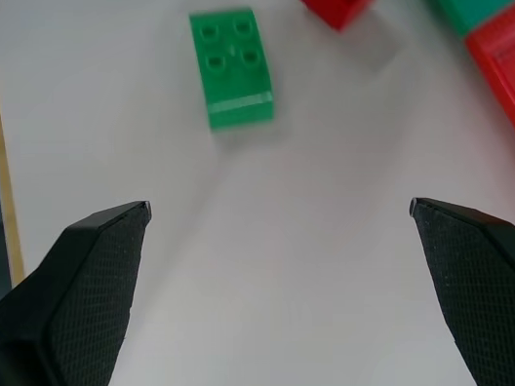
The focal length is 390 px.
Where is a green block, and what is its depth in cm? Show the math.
Location: (231, 66)
Edges: (222, 11), (244, 125)
Apparent span = √((244 − 222)² + (125 − 11)²) = 116 px
Real span ≈ 5.5 cm
Depth = focal length × real span / apparent span = 390 × 5.5 / 116 = 18.5 cm
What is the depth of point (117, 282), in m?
0.081
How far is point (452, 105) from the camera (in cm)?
20.2
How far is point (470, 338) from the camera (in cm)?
7.7
